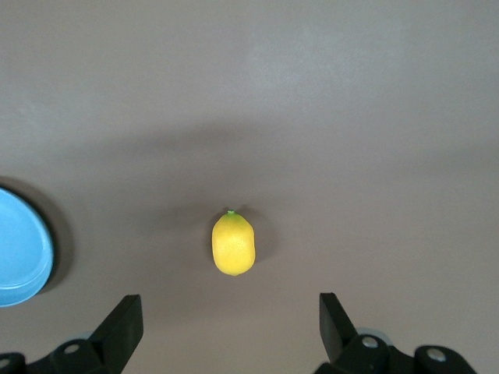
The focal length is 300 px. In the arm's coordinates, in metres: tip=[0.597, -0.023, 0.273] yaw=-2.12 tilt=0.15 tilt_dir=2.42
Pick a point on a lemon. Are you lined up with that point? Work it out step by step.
Lemon: at (232, 235)
Spot straight below the gripper: (246, 180)
Error right in the image ≈ -0.018 m
Error up in the image ≈ -0.063 m
Image right, in the arm's axes = (cos(yaw), sin(yaw)) = (cos(-2.12), sin(-2.12)) = (-0.522, -0.853)
Image up, in the arm's axes = (-sin(yaw), cos(yaw)) = (0.853, -0.522)
Move = error right · image right + error up · image up = -0.018 · (-0.522, -0.853) + (-0.063) · (0.853, -0.522) = (-0.044, 0.048) m
Goal = tip + move = (0.597, -0.023) + (-0.044, 0.048) = (0.553, 0.025) m
Length of the move = √((-0.044)² + 0.048²) = 0.065 m
Lined up (within 0.02 m)? 0.065 ≥ 0.02, so no
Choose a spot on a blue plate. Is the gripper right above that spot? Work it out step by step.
Blue plate: at (26, 248)
Spot straight below the gripper: (246, 180)
Error right in the image ≈ -0.329 m
Error up in the image ≈ -0.098 m
Image right, in the arm's axes = (cos(yaw), sin(yaw)) = (cos(-2.12), sin(-2.12)) = (-0.522, -0.853)
Image up, in the arm's axes = (-sin(yaw), cos(yaw)) = (0.853, -0.522)
Move = error right · image right + error up · image up = -0.329 · (-0.522, -0.853) + (-0.098) · (0.853, -0.522) = (0.088, 0.332) m
Goal = tip + move = (0.597, -0.023) + (0.088, 0.332) = (0.685, 0.309) m
Length of the move = √(0.088² + 0.332²) = 0.343 m
Lined up (within 0.02 m)? 0.343 ≥ 0.02, so no
